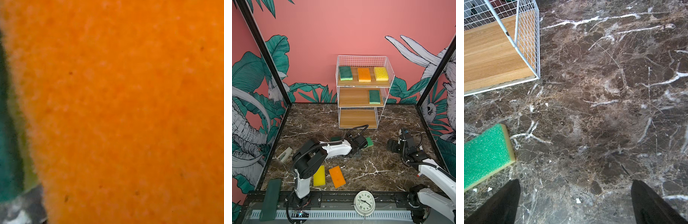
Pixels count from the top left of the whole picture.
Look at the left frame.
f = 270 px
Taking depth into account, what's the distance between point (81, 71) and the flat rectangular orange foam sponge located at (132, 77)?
The distance is about 1.4 centimetres.
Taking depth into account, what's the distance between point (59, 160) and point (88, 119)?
The distance is about 1.4 centimetres.
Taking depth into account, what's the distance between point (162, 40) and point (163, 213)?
The distance is about 4.6 centimetres.
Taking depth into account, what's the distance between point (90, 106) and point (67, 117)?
The distance is about 0.7 centimetres.
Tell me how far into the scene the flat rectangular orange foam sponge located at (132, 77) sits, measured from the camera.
7.5 centimetres from the camera.
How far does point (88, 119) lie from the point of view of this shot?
About 8.0 centimetres from the camera.
